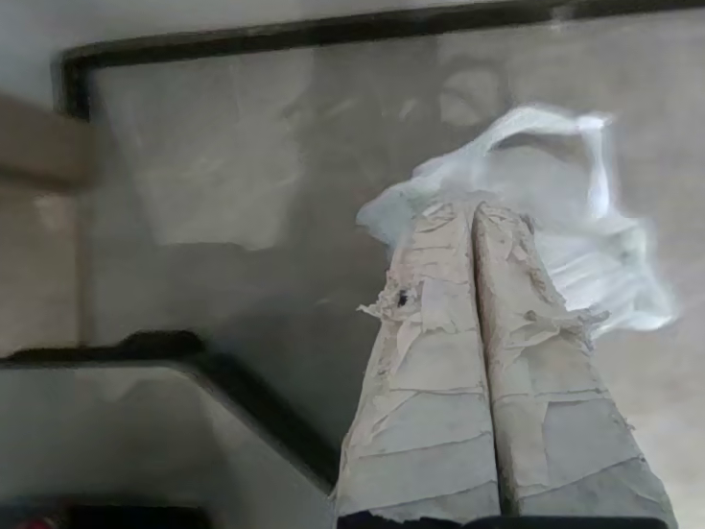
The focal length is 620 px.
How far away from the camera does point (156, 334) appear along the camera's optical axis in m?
0.66

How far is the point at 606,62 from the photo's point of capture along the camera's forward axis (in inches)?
24.57

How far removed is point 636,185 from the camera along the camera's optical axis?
0.62m

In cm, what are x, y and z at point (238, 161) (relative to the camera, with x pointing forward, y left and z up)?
(71.3, 12.7, 11.6)

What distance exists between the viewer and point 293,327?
0.70m

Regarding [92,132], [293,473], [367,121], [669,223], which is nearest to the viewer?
[293,473]

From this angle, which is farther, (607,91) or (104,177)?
(104,177)

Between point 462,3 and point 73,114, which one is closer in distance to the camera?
point 462,3

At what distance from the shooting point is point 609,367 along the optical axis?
2.038 feet

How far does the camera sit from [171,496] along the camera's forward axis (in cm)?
47.6

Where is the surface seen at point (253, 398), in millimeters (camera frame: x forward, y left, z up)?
(509, 79, -108)

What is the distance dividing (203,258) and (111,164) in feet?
0.52

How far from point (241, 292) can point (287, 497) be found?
292 mm

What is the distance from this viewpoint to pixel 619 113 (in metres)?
0.62

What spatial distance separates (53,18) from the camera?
0.66 m

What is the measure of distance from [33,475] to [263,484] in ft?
0.58

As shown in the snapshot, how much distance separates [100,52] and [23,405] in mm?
422
